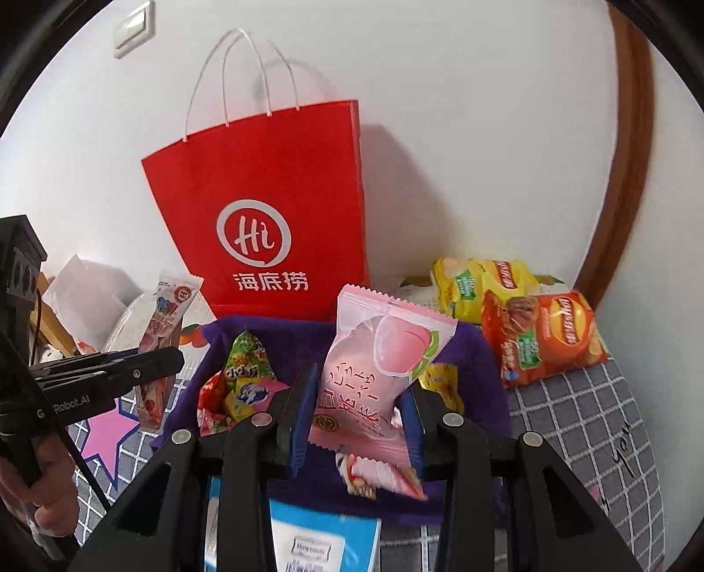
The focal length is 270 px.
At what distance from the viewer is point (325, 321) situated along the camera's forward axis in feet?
1.14

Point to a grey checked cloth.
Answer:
(585, 423)

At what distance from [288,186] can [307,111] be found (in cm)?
7.1

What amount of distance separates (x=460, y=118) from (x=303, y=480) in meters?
0.46

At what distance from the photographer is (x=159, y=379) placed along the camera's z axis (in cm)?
13.7

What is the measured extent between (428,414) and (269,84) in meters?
0.38

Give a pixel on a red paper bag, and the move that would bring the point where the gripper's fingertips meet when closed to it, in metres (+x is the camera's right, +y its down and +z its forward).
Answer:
(269, 211), offset (-0.086, -0.121, 0.112)

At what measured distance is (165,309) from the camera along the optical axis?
16.0 cm

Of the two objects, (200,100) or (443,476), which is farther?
(200,100)

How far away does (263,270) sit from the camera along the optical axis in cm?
29.5

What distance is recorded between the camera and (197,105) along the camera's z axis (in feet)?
0.82

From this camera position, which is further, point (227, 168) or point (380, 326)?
point (227, 168)

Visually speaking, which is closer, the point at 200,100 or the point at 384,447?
the point at 384,447

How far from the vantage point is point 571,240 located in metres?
0.39

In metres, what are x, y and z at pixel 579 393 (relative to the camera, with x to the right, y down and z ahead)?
(0.284, 0.120, 0.245)

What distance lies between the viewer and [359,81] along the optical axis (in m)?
0.25

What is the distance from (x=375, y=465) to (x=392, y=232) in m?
0.32

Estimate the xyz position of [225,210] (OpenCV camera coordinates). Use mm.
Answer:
(-132, -89, 239)

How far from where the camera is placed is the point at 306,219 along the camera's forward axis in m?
0.25

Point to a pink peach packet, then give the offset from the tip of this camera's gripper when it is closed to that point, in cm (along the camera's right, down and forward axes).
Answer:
(379, 365), offset (0.7, -1.1, -2.7)
